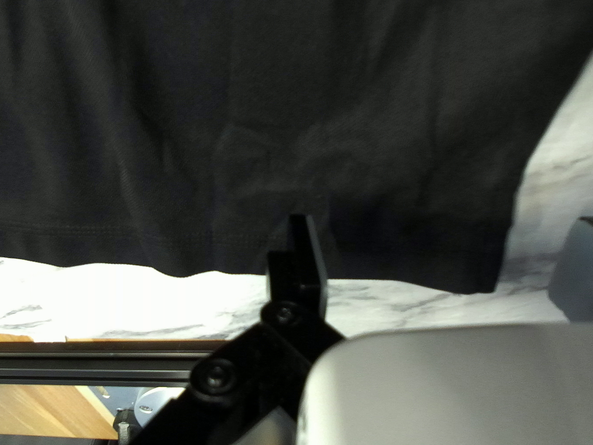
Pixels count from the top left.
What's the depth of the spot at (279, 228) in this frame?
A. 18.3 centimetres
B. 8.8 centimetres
A
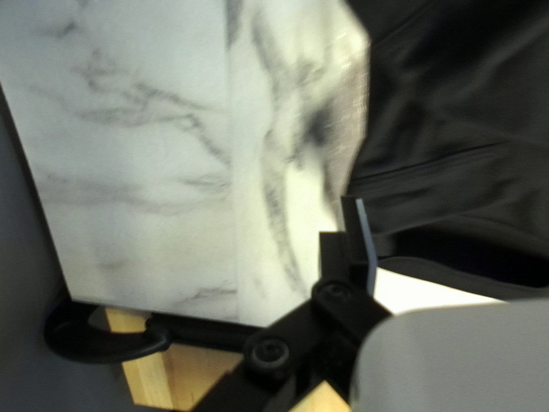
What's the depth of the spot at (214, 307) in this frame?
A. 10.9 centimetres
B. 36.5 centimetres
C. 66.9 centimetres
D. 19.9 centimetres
B
